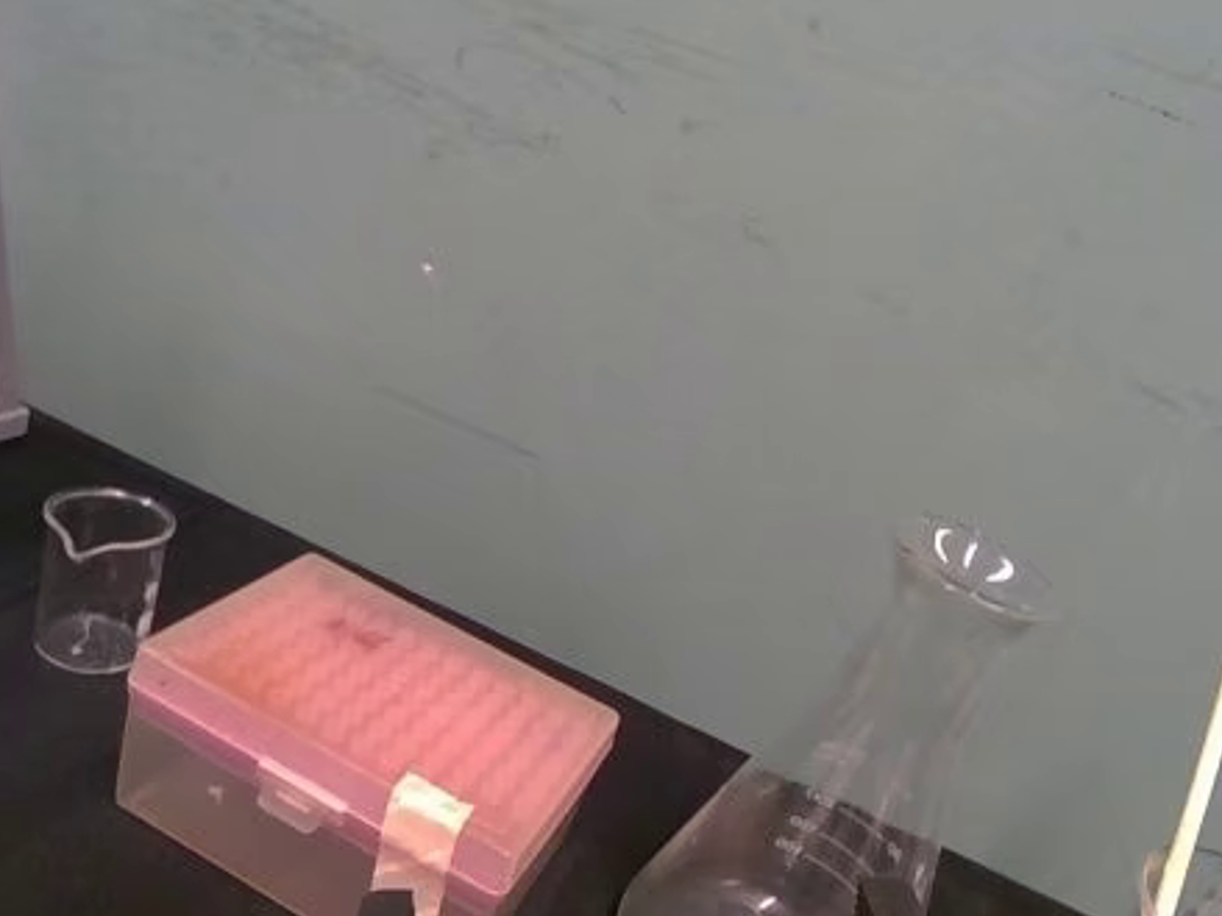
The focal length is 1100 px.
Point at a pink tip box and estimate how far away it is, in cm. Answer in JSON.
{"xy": [304, 697], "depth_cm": 29.6}
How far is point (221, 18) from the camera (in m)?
0.688
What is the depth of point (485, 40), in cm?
64.0
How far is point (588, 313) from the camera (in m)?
0.673
